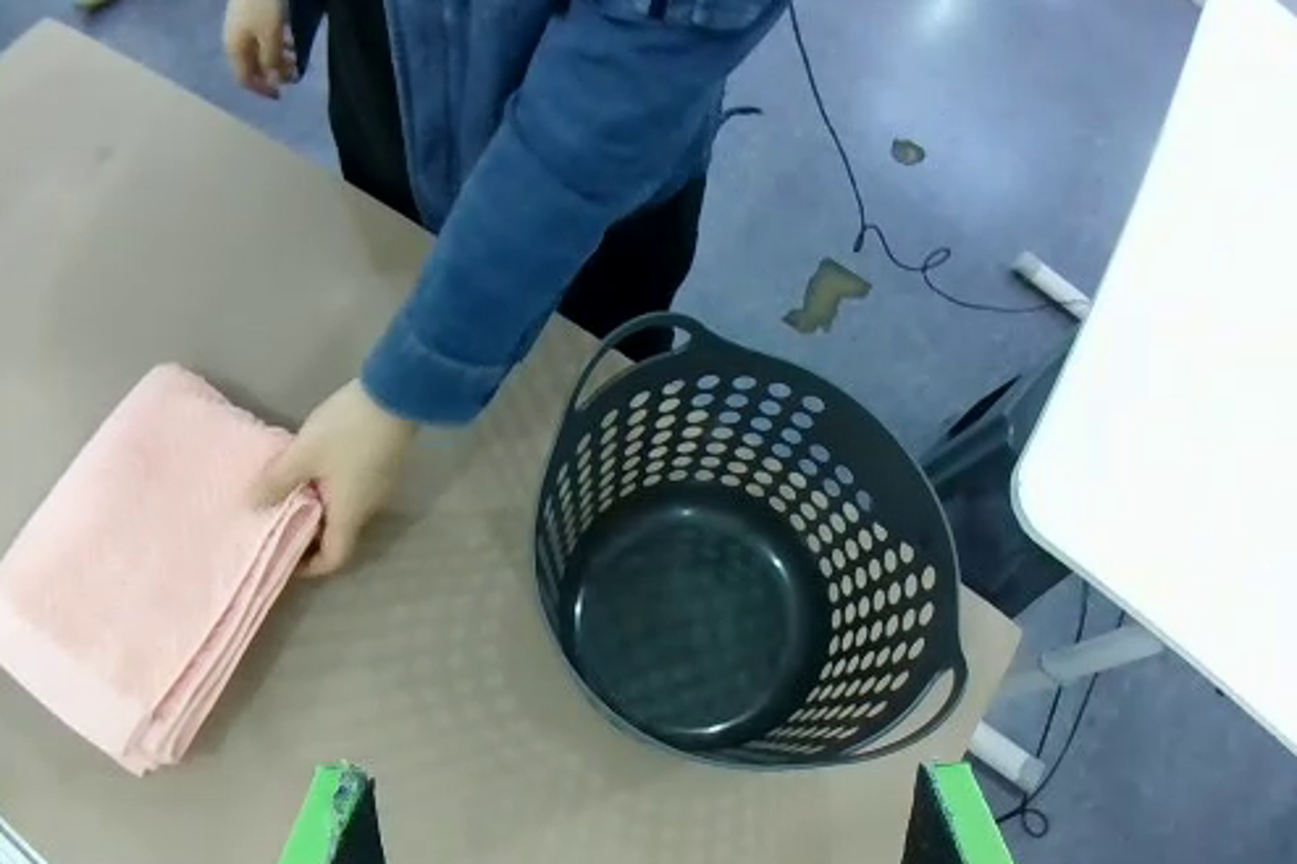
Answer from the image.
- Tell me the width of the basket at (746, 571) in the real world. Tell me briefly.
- Best guess: 0.261 m.
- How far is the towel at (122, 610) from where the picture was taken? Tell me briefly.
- The towel at (122, 610) sits about 0.615 m away.
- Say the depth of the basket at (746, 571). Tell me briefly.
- The camera is 0.728 m from the basket at (746, 571).
